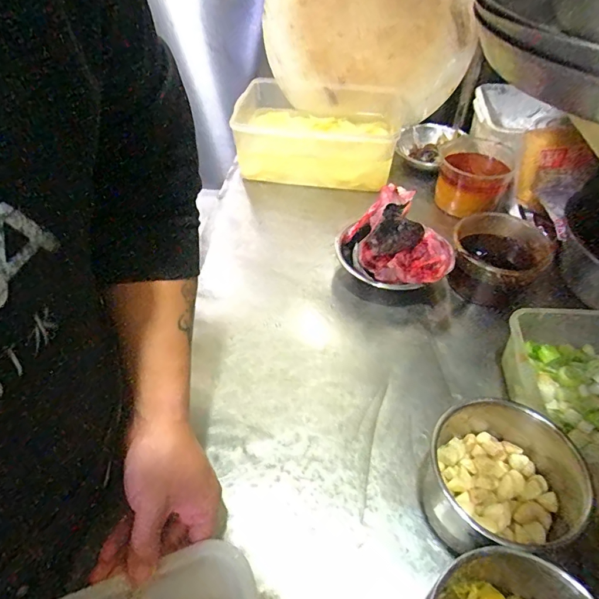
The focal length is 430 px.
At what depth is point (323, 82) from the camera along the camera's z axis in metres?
0.926

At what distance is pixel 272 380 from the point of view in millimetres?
552

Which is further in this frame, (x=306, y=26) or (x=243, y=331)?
(x=306, y=26)

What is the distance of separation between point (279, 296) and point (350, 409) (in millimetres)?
204

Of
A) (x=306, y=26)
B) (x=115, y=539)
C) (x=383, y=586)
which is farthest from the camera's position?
(x=306, y=26)

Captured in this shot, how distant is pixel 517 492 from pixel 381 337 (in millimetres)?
253

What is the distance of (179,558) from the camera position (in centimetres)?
36.5

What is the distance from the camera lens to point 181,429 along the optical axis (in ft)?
1.229

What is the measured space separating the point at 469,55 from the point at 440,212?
344mm

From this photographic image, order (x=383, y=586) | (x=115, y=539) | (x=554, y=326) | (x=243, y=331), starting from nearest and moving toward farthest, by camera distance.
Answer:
1. (x=115, y=539)
2. (x=383, y=586)
3. (x=554, y=326)
4. (x=243, y=331)

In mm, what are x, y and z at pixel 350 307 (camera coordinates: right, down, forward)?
(77, 12, 652)

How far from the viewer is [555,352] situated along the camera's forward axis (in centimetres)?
51.8

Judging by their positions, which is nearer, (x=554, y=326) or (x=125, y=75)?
(x=125, y=75)

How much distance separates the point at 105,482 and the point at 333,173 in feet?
2.282

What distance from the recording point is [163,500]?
0.363 metres

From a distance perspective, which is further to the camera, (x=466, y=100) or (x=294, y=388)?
(x=466, y=100)

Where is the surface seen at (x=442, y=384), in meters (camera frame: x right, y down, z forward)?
(0.185, 0.110, 0.559)

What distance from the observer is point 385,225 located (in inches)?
23.72

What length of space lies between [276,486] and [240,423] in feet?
0.276

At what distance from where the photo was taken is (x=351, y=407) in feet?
1.760

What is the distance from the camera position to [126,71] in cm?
30.1

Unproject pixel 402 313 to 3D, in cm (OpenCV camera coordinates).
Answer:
(15.4, 2.1, 64.5)

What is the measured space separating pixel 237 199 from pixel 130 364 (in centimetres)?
53.4
